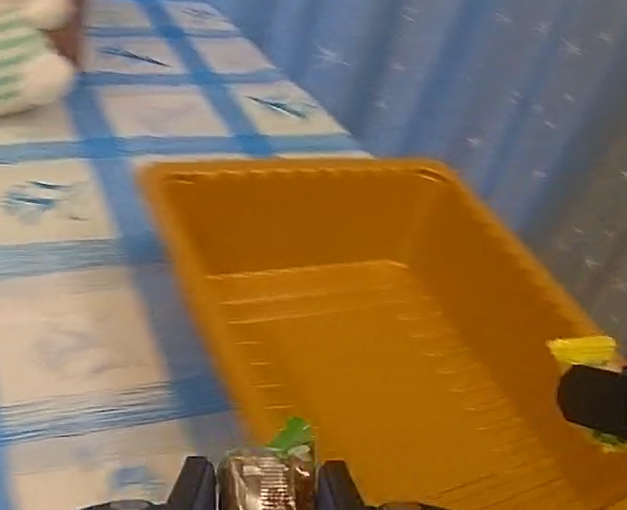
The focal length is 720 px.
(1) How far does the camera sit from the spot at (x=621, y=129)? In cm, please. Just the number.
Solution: 112.4
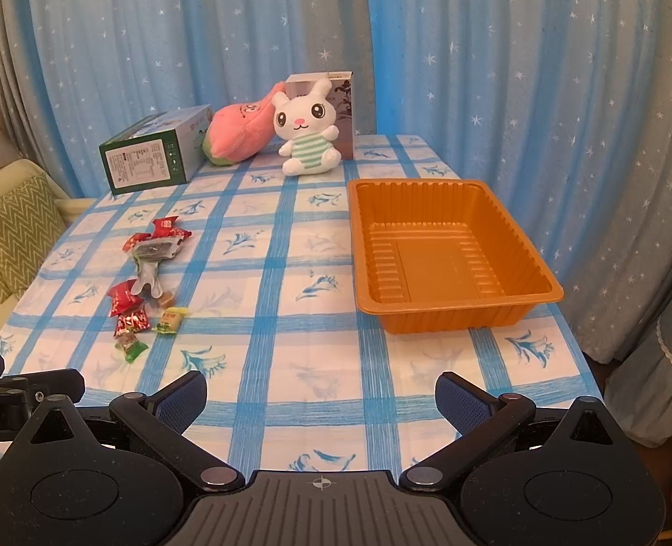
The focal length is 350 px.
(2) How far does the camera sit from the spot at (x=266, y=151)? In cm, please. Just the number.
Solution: 83.2
